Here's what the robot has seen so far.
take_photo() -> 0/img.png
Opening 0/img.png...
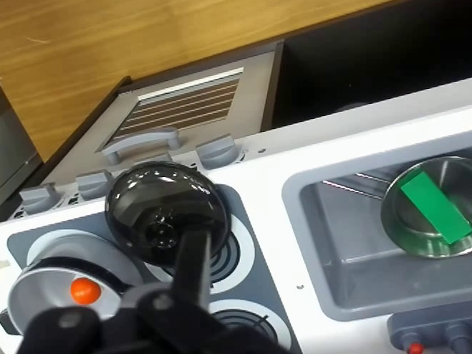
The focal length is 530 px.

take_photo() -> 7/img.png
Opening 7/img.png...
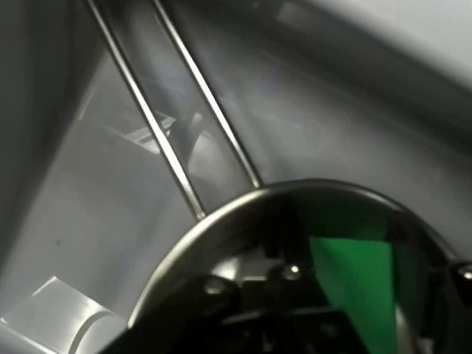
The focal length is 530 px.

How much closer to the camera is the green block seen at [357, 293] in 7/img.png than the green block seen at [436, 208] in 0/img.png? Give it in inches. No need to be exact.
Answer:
15
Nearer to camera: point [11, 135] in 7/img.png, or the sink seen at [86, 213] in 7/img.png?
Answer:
point [11, 135] in 7/img.png
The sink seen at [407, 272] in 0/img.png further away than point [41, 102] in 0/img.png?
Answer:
no
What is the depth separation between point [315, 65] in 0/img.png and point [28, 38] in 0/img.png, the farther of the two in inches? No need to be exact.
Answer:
5
